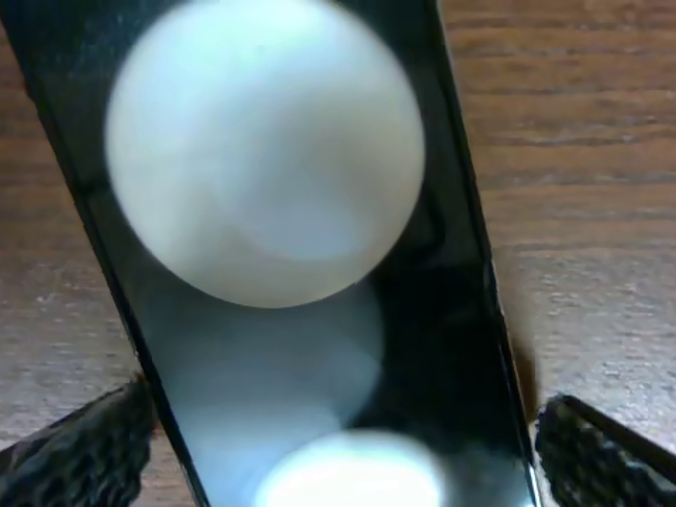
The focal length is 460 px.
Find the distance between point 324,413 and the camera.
98 mm
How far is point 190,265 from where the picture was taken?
92 mm
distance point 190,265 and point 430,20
66 mm
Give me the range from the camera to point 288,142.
87 mm
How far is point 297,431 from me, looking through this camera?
99 mm
